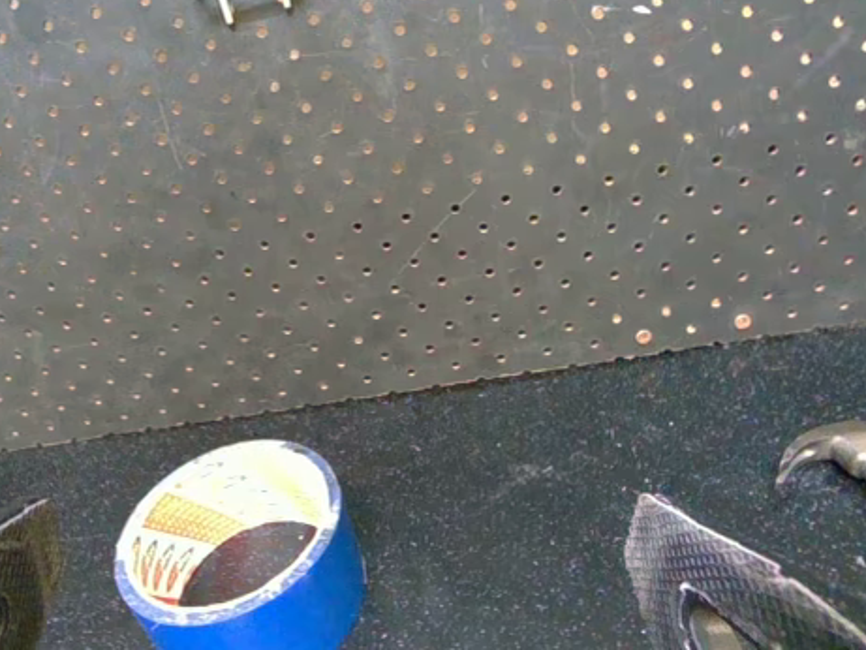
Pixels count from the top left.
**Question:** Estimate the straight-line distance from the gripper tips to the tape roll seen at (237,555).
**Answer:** 8.4 in

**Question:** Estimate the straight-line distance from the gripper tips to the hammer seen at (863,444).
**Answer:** 10.2 in

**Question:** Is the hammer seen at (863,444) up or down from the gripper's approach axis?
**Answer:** down

